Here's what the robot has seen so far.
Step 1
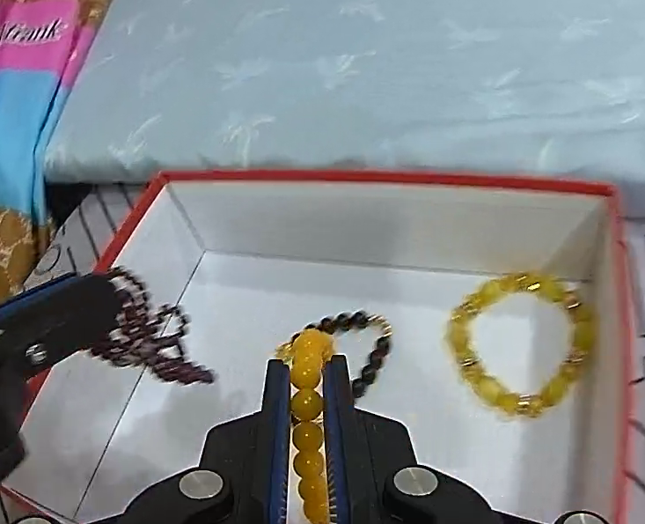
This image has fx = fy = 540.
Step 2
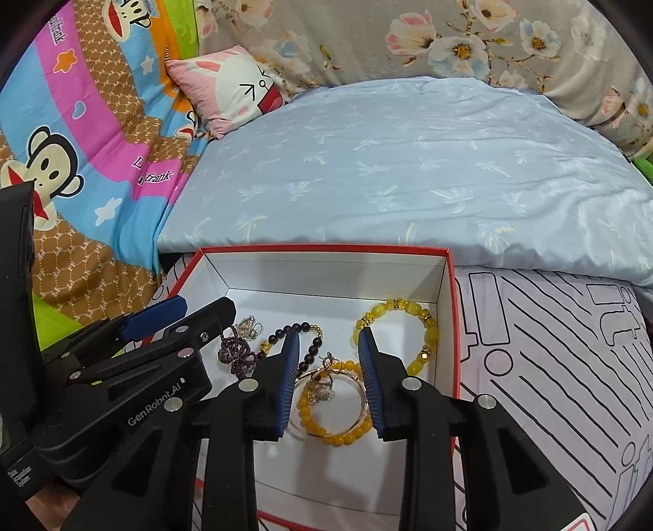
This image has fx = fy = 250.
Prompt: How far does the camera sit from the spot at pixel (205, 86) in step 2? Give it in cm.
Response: Approx. 53.8 centimeters.

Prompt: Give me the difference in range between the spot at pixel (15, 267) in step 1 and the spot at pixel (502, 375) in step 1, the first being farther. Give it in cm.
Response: Approx. 14.6 centimeters.

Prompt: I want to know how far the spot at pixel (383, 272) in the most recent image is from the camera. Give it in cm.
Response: Approx. 19.5 centimeters.

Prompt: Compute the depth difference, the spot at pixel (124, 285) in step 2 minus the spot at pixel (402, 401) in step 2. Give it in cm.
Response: Approx. 25.1 centimeters.

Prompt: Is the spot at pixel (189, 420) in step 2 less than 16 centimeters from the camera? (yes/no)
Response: Yes.

